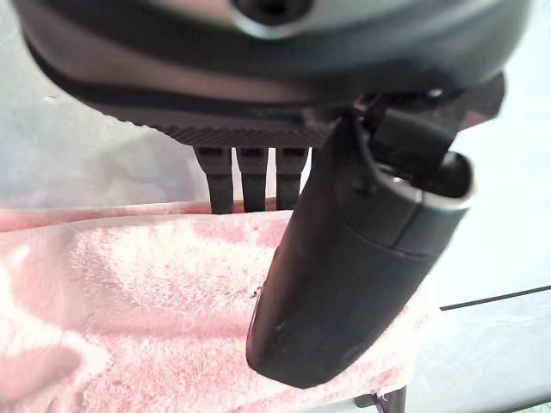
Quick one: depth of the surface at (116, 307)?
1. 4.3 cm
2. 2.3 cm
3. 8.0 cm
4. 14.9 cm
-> 4
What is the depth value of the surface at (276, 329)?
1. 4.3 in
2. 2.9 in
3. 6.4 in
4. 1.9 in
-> 2
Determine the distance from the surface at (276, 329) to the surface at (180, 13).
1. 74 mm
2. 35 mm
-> 1
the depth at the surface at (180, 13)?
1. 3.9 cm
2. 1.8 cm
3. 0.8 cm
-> 1
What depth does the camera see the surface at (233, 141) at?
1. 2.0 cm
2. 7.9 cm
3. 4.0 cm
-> 2
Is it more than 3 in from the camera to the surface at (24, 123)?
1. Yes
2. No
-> 1
